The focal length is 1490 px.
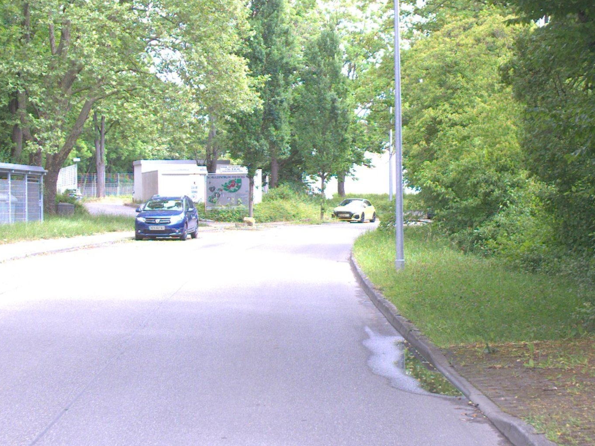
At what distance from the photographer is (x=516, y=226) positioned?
31.4m

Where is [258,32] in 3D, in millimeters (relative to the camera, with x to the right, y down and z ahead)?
(-1658, -8002, 62992)

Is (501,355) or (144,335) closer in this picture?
(501,355)

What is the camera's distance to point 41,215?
55754 millimetres

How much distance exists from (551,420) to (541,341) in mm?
4987

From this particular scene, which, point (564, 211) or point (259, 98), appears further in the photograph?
point (259, 98)

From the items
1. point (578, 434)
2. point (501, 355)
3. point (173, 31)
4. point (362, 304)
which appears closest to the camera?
point (578, 434)

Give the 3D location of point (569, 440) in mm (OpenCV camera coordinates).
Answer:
(1629, 1292, 8937)

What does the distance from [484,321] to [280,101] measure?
51981 millimetres

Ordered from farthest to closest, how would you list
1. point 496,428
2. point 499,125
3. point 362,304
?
point 499,125, point 362,304, point 496,428

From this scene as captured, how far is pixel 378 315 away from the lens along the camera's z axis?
20045 mm

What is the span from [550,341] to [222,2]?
148ft

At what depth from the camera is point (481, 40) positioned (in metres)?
37.4

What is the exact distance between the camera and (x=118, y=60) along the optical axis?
60.0 metres

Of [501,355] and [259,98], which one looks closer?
[501,355]

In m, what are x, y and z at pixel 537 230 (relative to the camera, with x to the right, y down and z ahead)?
(4.48, 0.14, 27.83)

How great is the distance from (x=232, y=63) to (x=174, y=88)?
307 centimetres

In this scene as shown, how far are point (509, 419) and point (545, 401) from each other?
0.81 m

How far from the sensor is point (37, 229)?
47.5 meters

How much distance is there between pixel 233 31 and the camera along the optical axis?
64706 millimetres

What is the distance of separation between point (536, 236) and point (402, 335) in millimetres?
11956

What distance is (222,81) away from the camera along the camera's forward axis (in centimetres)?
5984

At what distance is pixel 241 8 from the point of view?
5883cm
